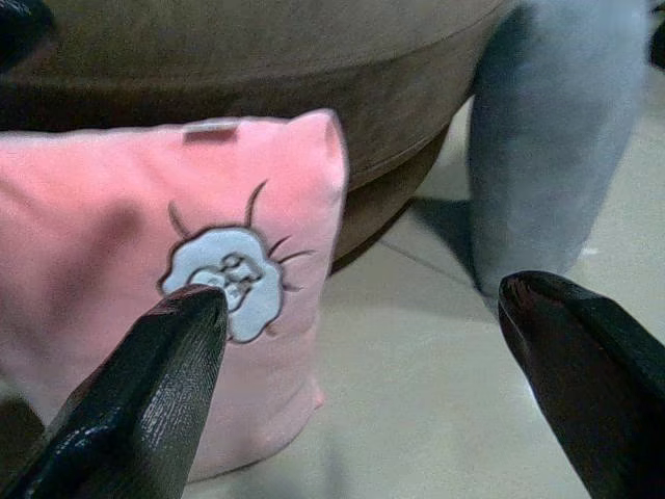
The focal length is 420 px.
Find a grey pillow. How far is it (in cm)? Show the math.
Pixel: (557, 135)
Endpoints: (469, 143), (619, 160)
Size in pixels = sqrt((619 - 469)^2 + (160 - 143)^2) = 151 px
Physical size ≈ 16.1 cm
Distance = focal length * physical size / size in pixels = 420 * 16.1 / 151 = 44.8 cm
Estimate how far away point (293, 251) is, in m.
0.247
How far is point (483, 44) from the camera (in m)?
0.395
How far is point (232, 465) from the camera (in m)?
0.402
